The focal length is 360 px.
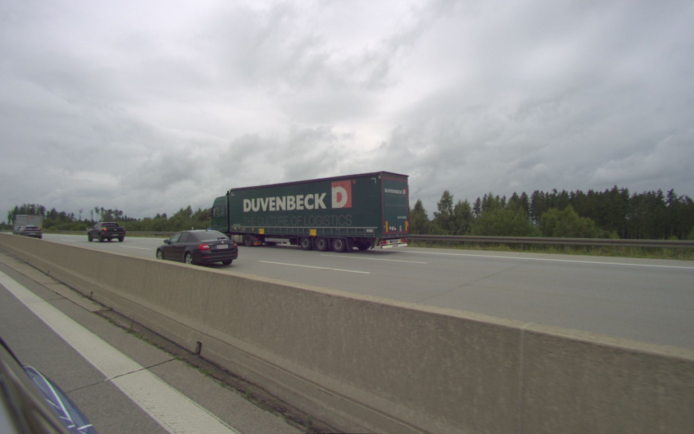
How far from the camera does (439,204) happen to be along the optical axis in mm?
18212

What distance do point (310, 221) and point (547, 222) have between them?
45892 mm

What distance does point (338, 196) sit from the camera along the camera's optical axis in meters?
19.3

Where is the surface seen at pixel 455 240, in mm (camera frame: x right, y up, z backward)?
(6667, -1403, -21130)

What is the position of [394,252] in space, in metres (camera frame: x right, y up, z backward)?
(2.90, -1.94, -19.86)

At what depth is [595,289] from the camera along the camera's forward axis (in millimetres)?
8681

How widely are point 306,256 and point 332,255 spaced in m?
1.34

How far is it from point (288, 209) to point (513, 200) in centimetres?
4568

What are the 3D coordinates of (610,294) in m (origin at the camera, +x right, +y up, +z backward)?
(6.08, -1.73, -8.16)

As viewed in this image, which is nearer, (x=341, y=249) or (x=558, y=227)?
(x=341, y=249)

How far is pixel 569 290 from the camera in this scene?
8795 mm

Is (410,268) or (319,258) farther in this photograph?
(319,258)

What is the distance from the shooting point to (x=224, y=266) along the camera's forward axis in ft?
39.3

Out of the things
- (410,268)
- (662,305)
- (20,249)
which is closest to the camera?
(662,305)

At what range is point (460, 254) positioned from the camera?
1778 cm

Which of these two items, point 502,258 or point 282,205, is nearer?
point 502,258

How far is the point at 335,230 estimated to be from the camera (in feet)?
64.2

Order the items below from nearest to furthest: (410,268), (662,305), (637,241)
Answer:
1. (662,305)
2. (410,268)
3. (637,241)

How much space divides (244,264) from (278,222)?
36.6 feet

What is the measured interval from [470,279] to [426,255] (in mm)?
7510

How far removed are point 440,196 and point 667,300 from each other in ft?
37.0

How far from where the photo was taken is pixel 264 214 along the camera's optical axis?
23.7 meters

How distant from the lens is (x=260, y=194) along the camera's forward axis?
78.4 ft
